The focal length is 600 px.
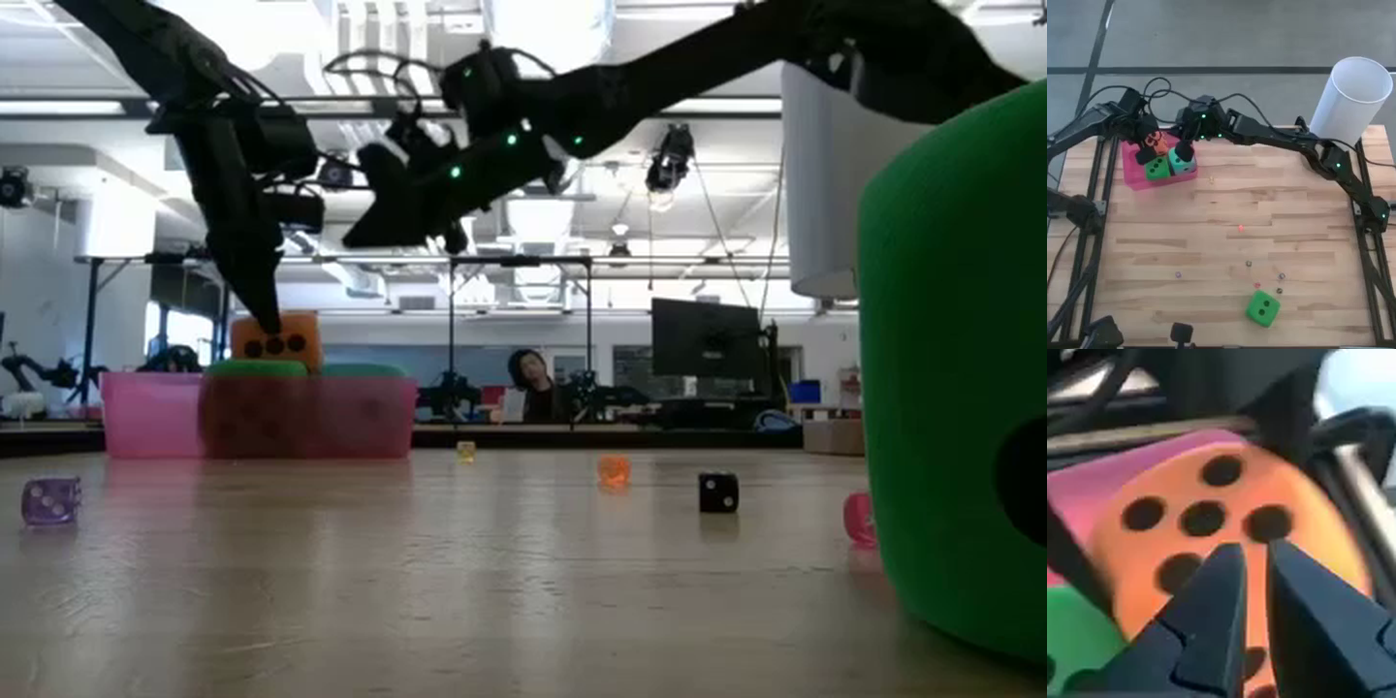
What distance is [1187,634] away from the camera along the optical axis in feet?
0.23

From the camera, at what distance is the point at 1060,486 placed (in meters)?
0.38

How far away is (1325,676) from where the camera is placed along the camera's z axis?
0.239ft

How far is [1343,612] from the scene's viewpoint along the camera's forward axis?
0.255 ft

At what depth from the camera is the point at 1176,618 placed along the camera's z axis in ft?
0.25

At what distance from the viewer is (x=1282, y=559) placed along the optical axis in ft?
0.32

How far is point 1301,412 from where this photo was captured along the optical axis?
0.726ft

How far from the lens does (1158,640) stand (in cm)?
7.0

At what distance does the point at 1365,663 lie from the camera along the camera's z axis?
6.5cm
